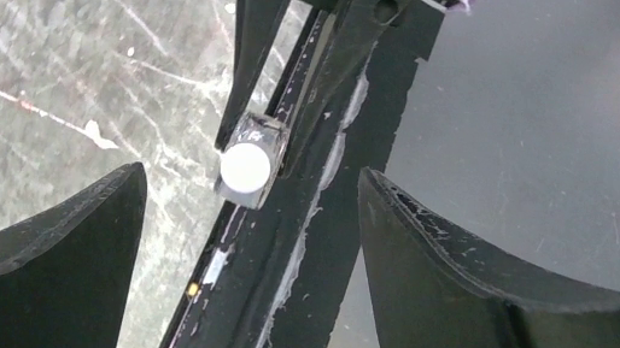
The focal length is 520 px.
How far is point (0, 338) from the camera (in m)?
0.070
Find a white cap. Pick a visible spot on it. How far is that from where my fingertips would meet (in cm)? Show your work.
Where the fingertips would meet: at (252, 177), depth ≈ 14.9 cm
White cap: at (244, 170), depth ≈ 16.0 cm
Forward = object depth - fingertip depth = 16.0 - 14.9 = 1.1 cm
Right of the fingertips ≈ -0.3 cm
Down from the fingertips ≈ -0.1 cm
Distance = √(forward² + right² + down²) = √(1.1² + (-0.3)² + (-0.1)²) = 1.1 cm
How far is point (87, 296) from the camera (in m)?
0.102
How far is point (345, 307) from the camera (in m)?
0.445
